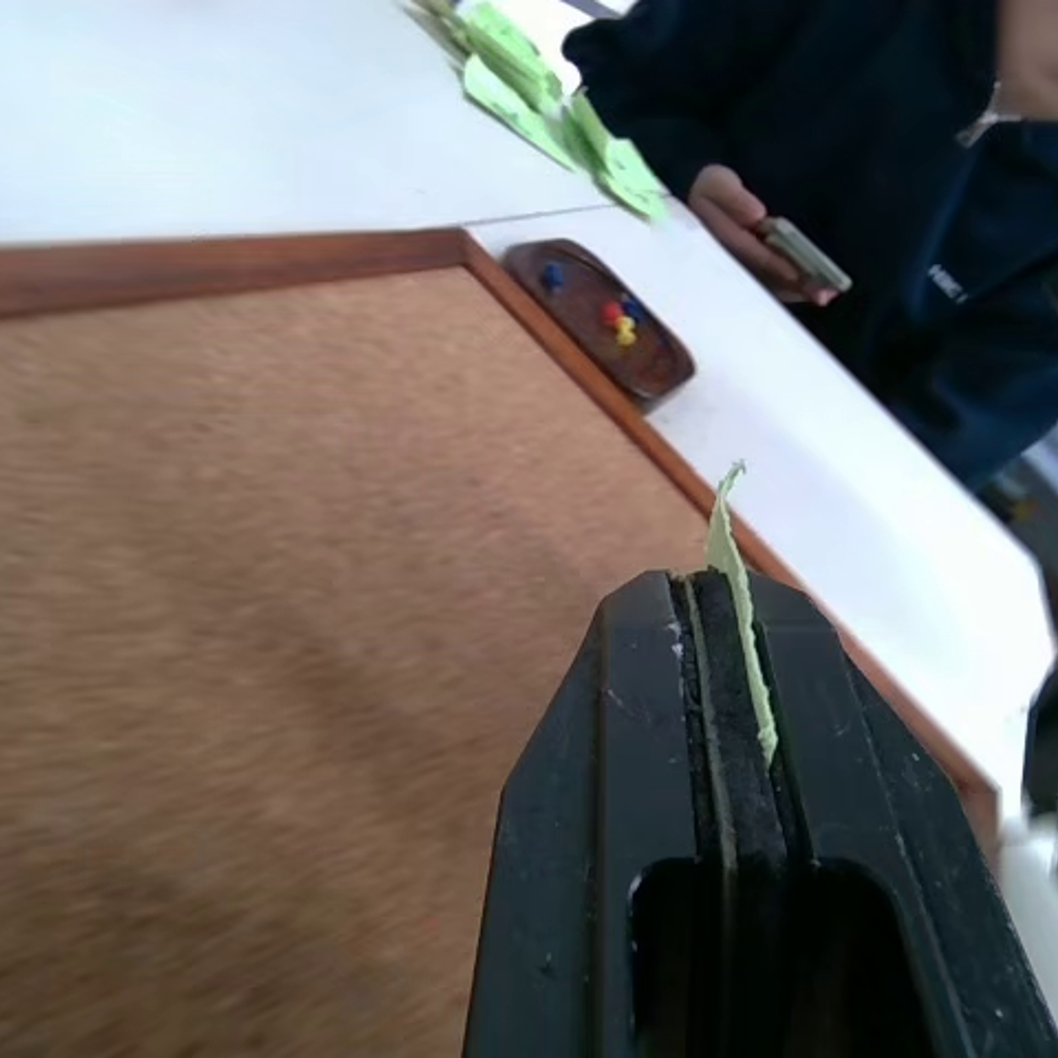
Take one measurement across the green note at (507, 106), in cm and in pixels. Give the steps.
Physical span ≈ 8.9 cm
Endpoints: (463, 67), (576, 169)
Apparent span = √((576 - 463)² + (169 - 67)²) = 152 px
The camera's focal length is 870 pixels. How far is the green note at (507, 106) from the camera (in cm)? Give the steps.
Distance from the camera = focal length × physical span / apparent span = 870 × 8.9 / 152 = 50.9 cm
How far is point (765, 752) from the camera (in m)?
0.065
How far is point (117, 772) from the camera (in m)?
0.129
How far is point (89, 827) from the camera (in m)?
0.121
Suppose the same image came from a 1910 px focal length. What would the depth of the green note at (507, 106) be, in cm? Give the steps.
Distance from the camera = focal length × physical span / apparent span = 1910 × 8.9 / 152 = 111.8 cm
